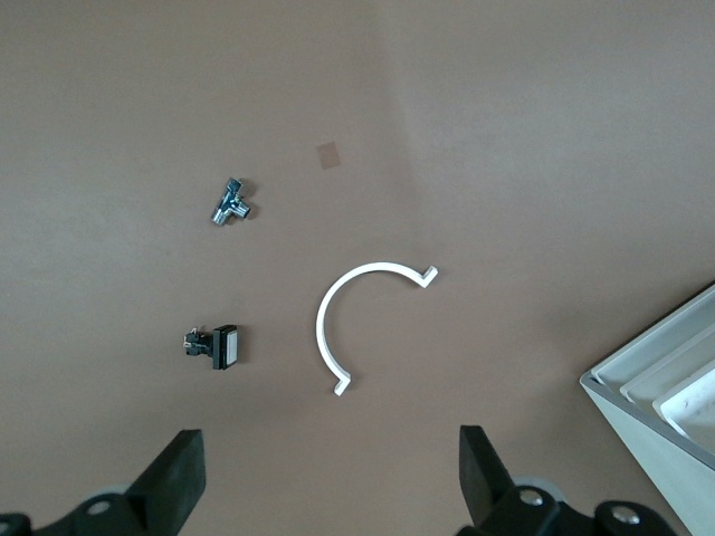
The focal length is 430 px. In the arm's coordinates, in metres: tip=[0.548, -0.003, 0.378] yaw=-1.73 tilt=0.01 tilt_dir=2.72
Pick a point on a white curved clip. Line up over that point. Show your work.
White curved clip: at (375, 267)
Where the gripper would land: (354, 291)
Error right in the image ≈ 0.026 m
Error up in the image ≈ 0.031 m
Image right, in the arm's axes = (cos(yaw), sin(yaw)) = (cos(-1.73), sin(-1.73)) = (-0.159, -0.987)
Image up, in the arm's axes = (-sin(yaw), cos(yaw)) = (0.987, -0.159)
Move = error right × image right + error up × image up = 0.026 × (-0.159, -0.987) + 0.031 × (0.987, -0.159) = (0.026, -0.031) m
New position = tip + move = (0.548, -0.003) + (0.026, -0.031) = (0.574, -0.034) m
Distance to move = √(0.026² + (-0.031)²) = 0.040 m
Lined up before the move (within 0.02 m)? 0.040 ≥ 0.02, so no
